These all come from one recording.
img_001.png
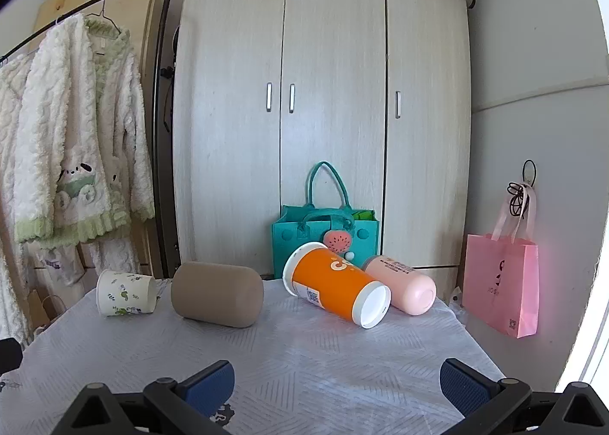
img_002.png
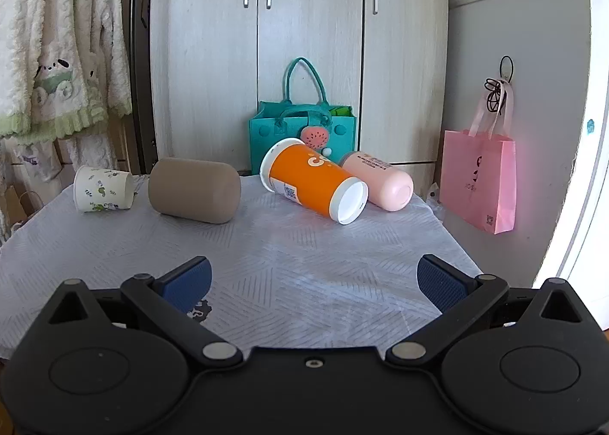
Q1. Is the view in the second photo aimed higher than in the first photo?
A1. no

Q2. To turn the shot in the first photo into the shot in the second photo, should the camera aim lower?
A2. yes

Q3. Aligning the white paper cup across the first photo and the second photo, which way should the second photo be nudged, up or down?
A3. down

